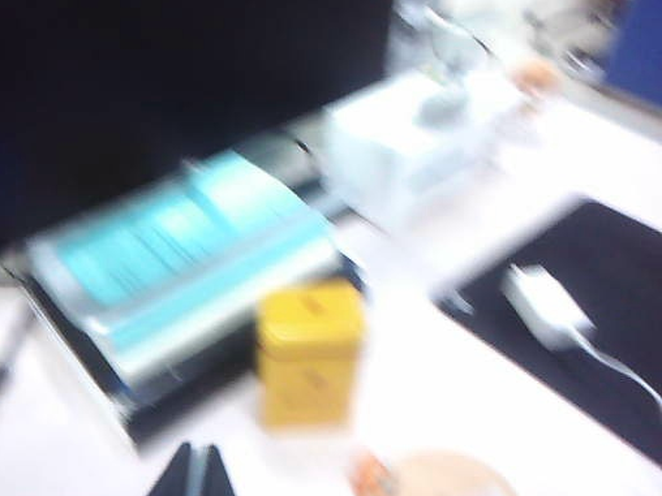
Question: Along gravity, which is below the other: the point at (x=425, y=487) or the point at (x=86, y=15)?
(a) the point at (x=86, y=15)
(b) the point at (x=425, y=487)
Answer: b

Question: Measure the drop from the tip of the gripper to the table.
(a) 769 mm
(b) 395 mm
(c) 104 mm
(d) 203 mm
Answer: b

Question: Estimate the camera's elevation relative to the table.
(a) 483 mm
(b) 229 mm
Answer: a

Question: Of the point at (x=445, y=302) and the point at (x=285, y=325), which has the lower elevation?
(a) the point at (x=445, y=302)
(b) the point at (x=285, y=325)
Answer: a

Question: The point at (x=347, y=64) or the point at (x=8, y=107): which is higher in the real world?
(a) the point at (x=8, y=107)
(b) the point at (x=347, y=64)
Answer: a

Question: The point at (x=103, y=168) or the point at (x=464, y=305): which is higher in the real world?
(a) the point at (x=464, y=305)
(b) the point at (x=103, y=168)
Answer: b

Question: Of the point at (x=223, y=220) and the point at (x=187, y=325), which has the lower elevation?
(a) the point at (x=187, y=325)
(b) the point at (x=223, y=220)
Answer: a

